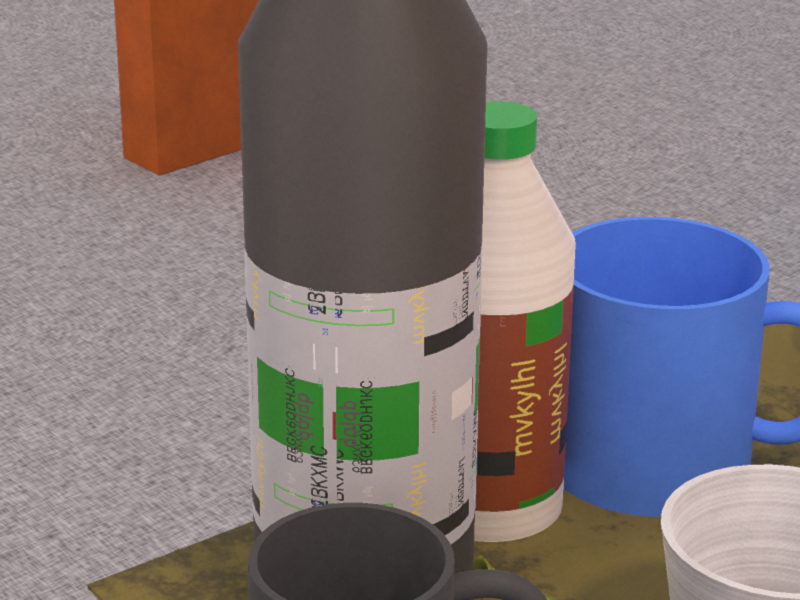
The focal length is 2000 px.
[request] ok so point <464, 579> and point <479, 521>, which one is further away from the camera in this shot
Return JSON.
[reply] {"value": "point <479, 521>"}
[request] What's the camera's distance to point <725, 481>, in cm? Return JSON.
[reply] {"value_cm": 74.4}
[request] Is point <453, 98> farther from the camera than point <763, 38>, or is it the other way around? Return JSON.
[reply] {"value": "point <763, 38>"}
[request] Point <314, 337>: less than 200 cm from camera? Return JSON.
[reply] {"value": true}
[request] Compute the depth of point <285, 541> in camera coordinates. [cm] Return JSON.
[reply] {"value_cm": 71.6}
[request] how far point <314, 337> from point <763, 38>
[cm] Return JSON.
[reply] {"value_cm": 342.0}
